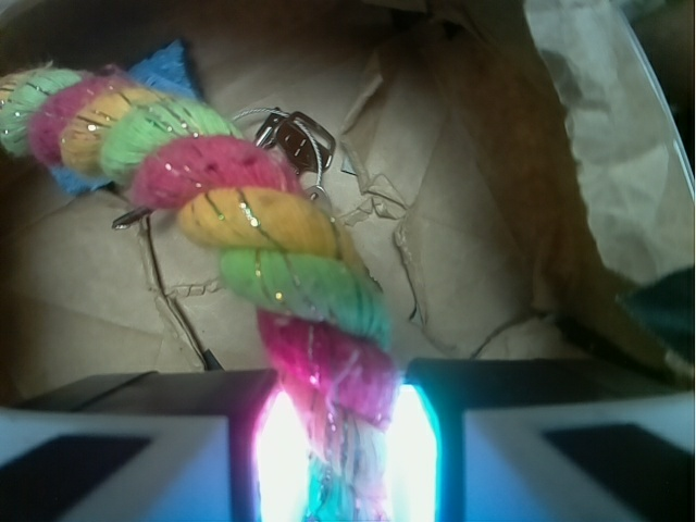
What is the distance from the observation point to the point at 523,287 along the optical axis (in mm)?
180

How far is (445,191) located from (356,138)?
5.0 cm

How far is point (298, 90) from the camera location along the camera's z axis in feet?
0.541

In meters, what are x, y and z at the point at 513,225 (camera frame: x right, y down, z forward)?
(0.091, -0.020, 0.176)

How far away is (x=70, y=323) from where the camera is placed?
162 mm

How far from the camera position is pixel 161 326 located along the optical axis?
167mm

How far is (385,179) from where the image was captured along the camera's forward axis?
0.560ft

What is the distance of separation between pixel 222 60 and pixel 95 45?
59mm

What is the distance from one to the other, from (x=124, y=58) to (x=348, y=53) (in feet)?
0.337

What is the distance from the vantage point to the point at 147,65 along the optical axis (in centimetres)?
15.2

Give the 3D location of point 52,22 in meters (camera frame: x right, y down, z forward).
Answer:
(-0.129, -0.113, 0.147)

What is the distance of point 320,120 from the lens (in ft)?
0.546

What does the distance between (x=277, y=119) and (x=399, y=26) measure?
0.073m

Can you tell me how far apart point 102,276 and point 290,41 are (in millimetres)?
140

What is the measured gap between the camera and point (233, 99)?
0.533ft

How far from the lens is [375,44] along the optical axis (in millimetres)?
164

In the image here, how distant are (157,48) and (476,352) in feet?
0.691

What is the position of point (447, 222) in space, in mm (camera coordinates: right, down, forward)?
(57, -21, 175)
